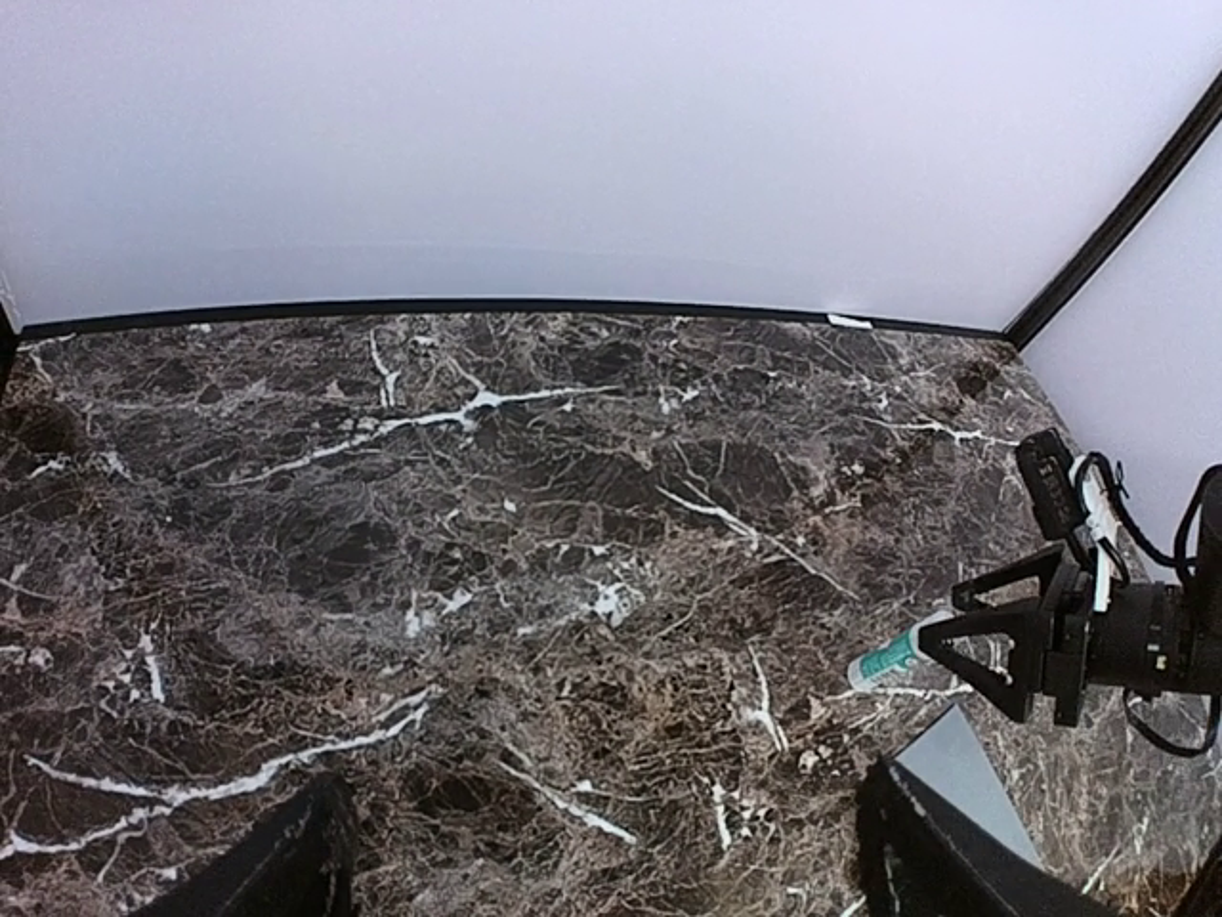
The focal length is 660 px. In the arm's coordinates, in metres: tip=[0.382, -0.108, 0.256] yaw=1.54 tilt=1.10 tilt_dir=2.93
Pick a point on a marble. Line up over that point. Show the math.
Marble: pixel (548, 577)
Going straight down, the gripper lands at: (451, 858)
Error right in the picture ≈ 0.045 m
Error up in the picture ≈ 0.163 m
Picture right, in the arm's axes = (cos(yaw), sin(yaw)) = (cos(1.54), sin(1.54)) = (0.031, 1.000)
Picture up, in the arm's axes = (-sin(yaw), cos(yaw)) = (-1.000, 0.031)
Move = error right · picture right + error up · picture up = 0.045 · (0.031, 1.000) + 0.163 · (-1.000, 0.031) = (-0.162, 0.050) m
Target = tip + move = (0.382, -0.108) + (-0.162, 0.050) = (0.220, -0.058) m
Length of the move = √((-0.162)² + 0.050²) = 0.170 m
Lined up before moving (within 0.02 m)? 0.170 ≥ 0.02, so no
